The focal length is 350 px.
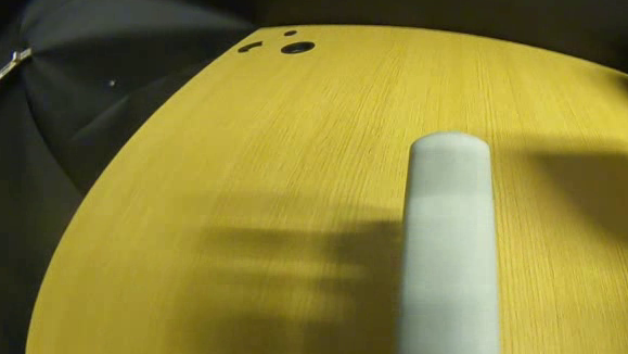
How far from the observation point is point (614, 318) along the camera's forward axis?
15.5 centimetres

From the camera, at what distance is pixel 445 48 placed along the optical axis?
19.97 inches

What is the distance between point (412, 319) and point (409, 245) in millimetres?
30

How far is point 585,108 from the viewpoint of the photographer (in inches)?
13.90

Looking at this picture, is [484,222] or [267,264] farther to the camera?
[267,264]

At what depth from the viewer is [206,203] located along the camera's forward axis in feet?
1.033

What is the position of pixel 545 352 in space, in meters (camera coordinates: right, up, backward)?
(0.140, -0.125, -0.155)

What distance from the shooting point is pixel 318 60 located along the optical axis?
0.511m

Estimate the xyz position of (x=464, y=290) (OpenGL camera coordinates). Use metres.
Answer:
(0.048, -0.041, -0.098)

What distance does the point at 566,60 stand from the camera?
474mm

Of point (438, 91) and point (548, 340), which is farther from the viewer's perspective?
point (438, 91)

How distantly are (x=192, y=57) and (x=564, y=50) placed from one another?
725 millimetres

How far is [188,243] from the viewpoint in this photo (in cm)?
28.4

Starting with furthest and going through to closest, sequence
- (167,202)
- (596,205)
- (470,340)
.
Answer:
(167,202)
(596,205)
(470,340)

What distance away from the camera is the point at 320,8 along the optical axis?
0.609 meters

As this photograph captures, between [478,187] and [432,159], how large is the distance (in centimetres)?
2.4

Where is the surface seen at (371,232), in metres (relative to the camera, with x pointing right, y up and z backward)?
(0.043, -0.047, -0.255)

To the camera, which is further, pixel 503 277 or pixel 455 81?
pixel 455 81

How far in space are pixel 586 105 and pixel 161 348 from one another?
560 millimetres

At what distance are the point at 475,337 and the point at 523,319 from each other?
0.436ft

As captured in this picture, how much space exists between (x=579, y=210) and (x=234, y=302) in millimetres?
297

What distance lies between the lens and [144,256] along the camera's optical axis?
285mm

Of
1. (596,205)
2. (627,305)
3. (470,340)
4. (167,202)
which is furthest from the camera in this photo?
(167,202)
